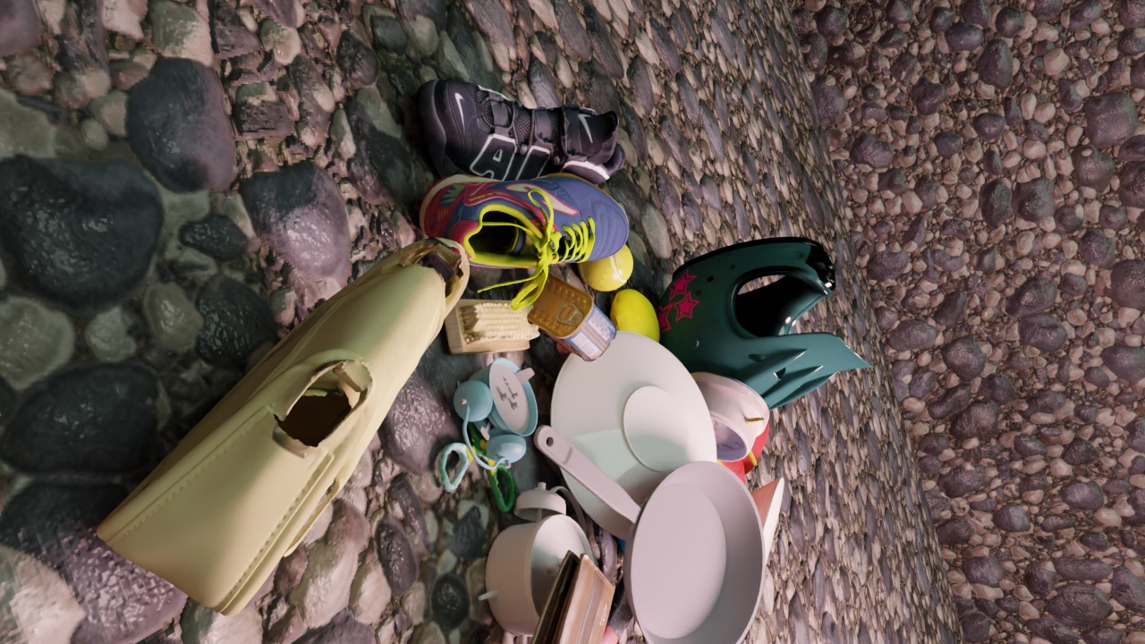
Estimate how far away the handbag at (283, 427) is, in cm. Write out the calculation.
Edge pixels: (467, 255), (159, 577)
Real size ≈ 26.6 cm
Size in the image = √((467 - 159)² + (577 - 255)²) = 446 px
Focal length ≈ 820 px
Depth = focal length · real size / size in the image = 820 · 26.6 / 446 = 48.9 cm
